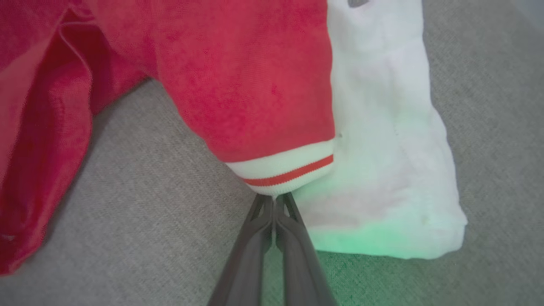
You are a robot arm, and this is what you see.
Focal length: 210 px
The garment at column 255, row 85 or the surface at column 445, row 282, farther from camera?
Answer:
surface at column 445, row 282
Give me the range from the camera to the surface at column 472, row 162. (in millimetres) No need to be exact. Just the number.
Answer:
109
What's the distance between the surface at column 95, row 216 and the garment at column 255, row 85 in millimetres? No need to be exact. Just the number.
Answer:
108
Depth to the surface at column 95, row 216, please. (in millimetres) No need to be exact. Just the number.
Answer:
108
